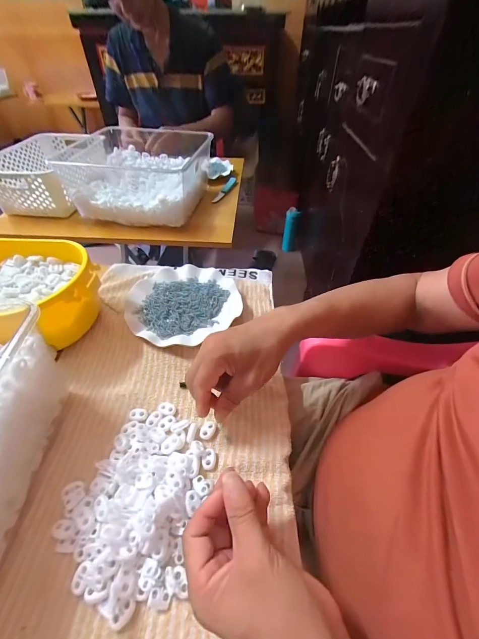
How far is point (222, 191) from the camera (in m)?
0.822
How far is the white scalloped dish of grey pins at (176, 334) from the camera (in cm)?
46.6
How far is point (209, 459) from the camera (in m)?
0.307
